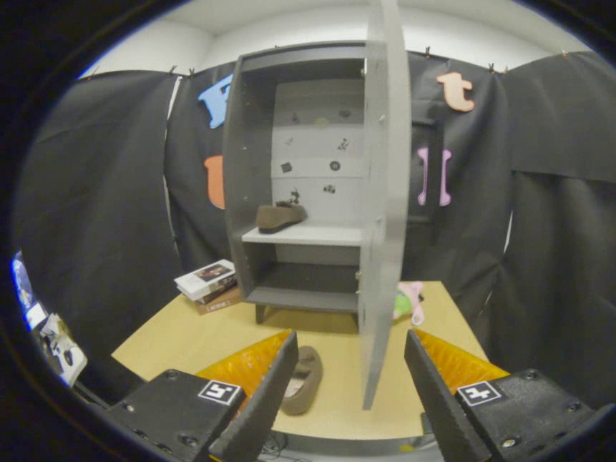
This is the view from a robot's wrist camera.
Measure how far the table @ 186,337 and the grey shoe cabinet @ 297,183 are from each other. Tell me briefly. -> approx 28.9 inches
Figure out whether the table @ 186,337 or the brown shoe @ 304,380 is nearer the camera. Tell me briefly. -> The brown shoe is closer.
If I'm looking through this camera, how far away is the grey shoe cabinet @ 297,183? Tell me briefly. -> Somewhere near 32.3 inches.
